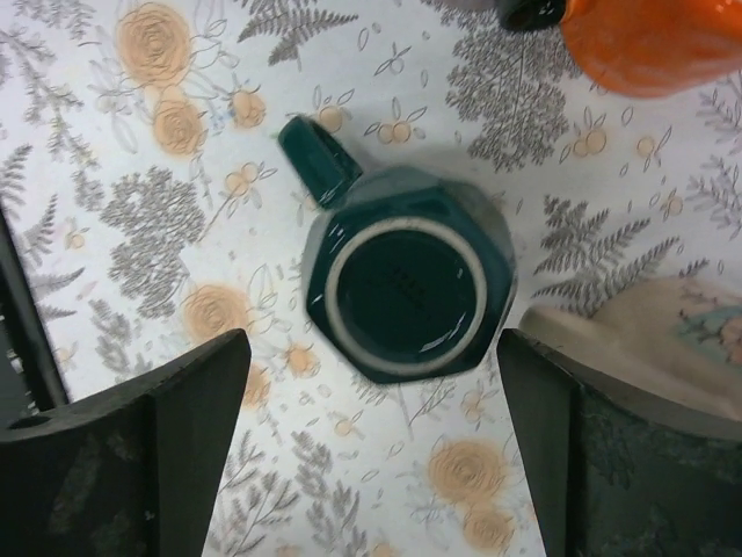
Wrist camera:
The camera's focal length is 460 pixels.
- Suppose the handle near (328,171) stays put and the orange mug near (640,46) is blown away from it. Would the orange mug near (640,46) drift to the right in the photo?
- Yes
- If paint floods the photo upward from the bottom, does the handle stay clear of it longer than the dark teal mug near (408,261)?
- Yes
- Which direction, right or left, should a viewer glance to move from the orange mug near (640,46) over to the handle in this picture?
- Left
- Reading the image line by line, starting at the top like a page of text, which of the handle or the orange mug near (640,46) comes later?
- The handle
